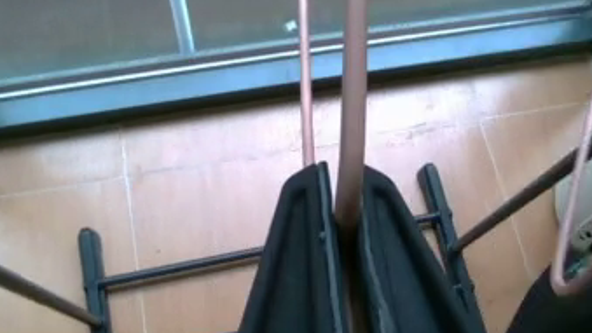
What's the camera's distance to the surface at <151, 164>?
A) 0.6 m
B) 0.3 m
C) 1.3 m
C
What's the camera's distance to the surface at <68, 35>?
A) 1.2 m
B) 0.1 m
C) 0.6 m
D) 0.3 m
A
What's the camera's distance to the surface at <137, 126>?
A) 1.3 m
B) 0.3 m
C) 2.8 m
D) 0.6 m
A
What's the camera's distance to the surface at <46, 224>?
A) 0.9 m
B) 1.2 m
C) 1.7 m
B
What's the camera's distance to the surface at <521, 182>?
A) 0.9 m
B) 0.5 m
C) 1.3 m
C
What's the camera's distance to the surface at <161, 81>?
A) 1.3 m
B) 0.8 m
A
